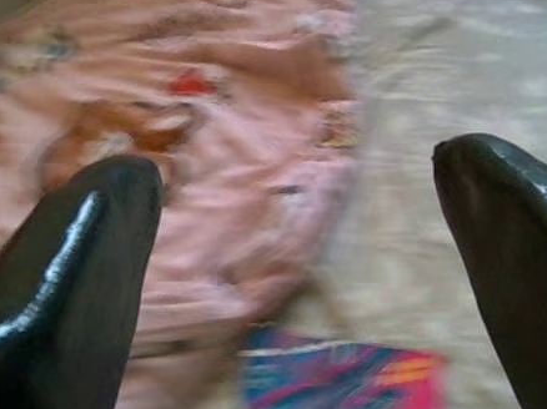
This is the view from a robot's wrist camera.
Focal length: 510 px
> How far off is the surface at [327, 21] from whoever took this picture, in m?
0.762 metres
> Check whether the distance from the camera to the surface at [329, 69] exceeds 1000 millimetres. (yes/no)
no
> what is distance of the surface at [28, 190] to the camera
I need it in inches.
22.5 inches
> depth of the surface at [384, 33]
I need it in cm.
76.4 centimetres
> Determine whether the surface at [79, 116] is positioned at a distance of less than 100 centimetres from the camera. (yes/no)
yes
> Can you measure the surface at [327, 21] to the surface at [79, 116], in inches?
15.4 inches
